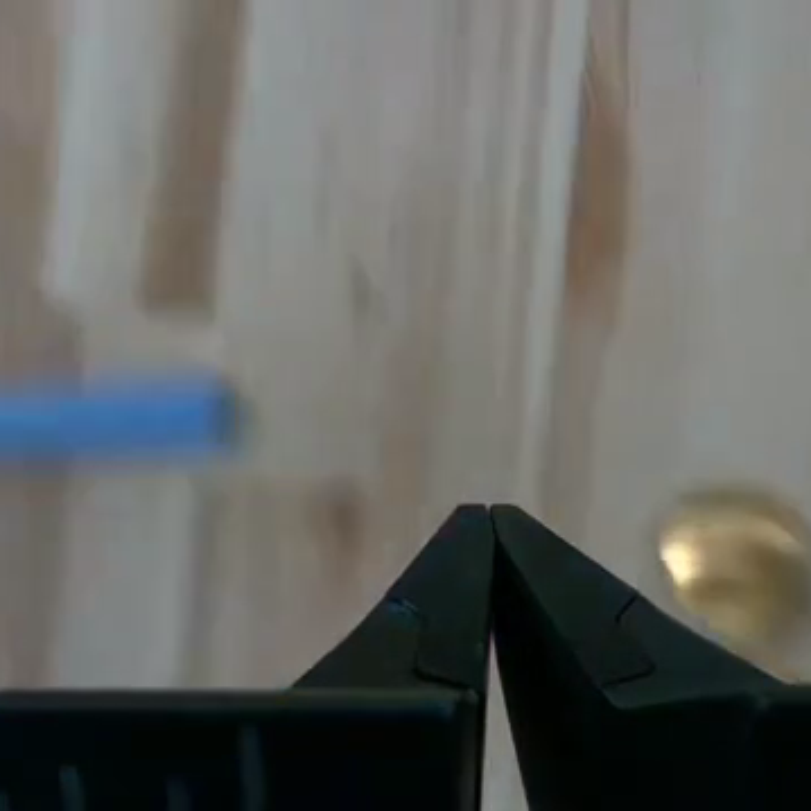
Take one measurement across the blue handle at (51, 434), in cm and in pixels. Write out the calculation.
Actual span ~ 1.8 cm
Endpoints: (48, 390), (53, 460)
Span in the image = sqrt((53 - 48)**2 + (460 - 390)**2) = 70 px
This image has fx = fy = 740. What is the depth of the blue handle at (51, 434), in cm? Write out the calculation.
Depth = focal length * actual span / span in the image = 740 * 1.8 / 70 = 19.0 cm
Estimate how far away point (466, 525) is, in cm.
9.6
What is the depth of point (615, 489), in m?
0.191
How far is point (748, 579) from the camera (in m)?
0.192
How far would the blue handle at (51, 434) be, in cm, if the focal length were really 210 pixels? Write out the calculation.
Depth = focal length * actual span / span in the image = 210 * 1.8 / 70 = 5.4 cm
